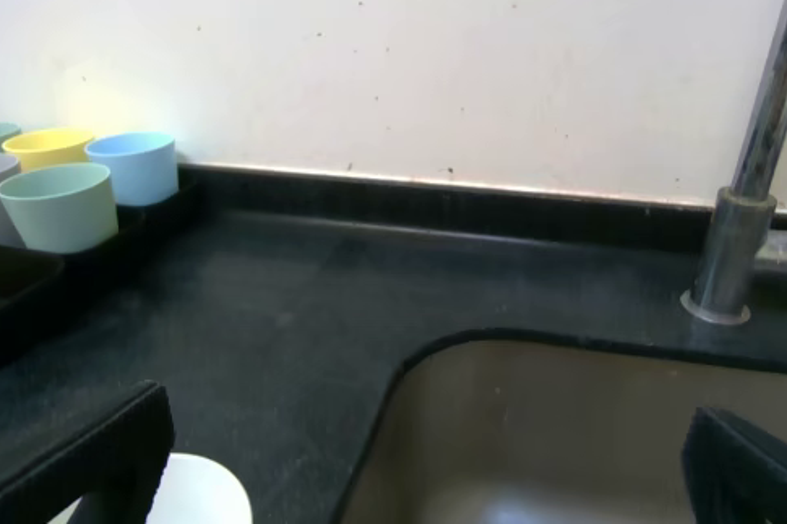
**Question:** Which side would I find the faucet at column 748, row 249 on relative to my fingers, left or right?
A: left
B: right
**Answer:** B: right

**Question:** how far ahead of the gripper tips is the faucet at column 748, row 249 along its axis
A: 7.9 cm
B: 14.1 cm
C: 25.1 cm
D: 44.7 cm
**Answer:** C: 25.1 cm

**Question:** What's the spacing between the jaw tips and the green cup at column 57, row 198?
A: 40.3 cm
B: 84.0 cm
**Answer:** A: 40.3 cm

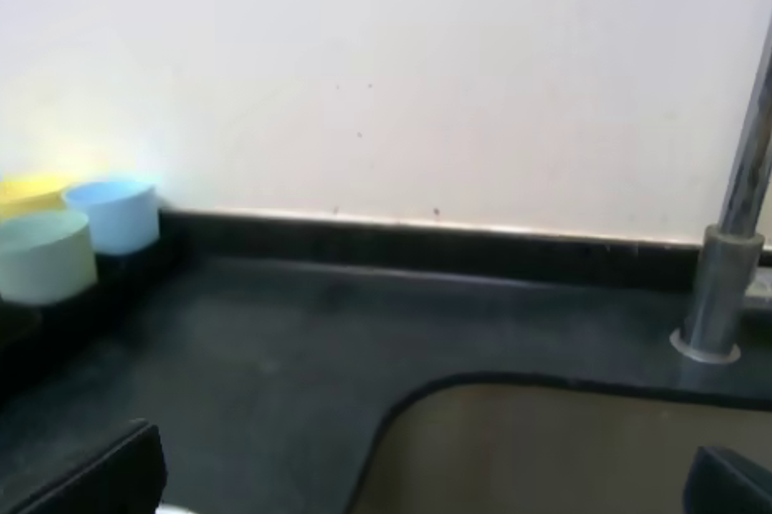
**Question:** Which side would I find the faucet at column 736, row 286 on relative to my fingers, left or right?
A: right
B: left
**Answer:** A: right

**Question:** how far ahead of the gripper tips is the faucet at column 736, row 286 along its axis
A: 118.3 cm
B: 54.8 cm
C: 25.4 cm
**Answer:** C: 25.4 cm

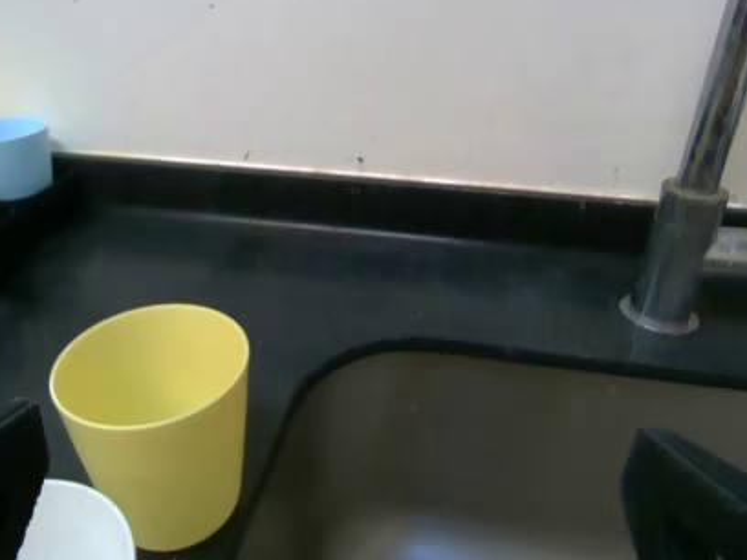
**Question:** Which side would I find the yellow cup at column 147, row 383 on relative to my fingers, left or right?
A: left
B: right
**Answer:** A: left

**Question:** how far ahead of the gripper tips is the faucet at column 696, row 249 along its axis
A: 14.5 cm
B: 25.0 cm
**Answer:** B: 25.0 cm

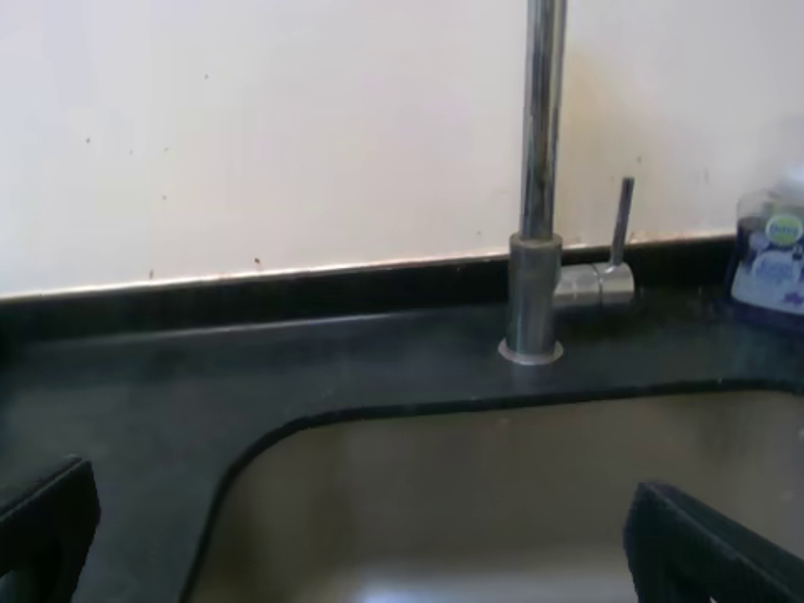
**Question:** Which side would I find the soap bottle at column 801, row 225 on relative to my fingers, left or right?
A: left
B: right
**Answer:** B: right

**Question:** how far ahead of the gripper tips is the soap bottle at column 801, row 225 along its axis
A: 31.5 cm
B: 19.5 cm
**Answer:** A: 31.5 cm

